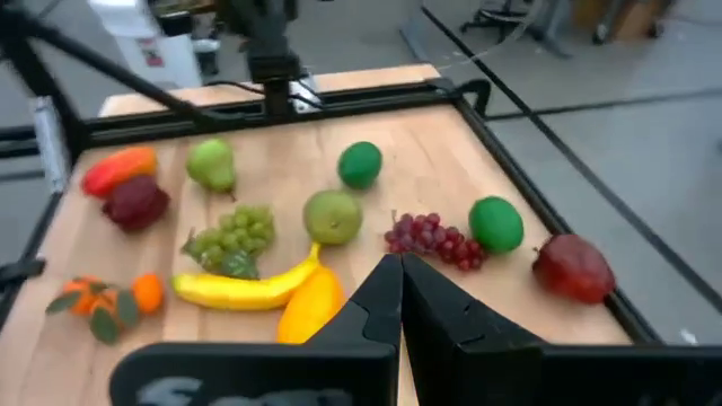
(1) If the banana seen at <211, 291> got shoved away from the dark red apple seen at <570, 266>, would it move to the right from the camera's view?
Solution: No.
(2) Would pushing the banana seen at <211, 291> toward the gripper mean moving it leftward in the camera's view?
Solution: No.
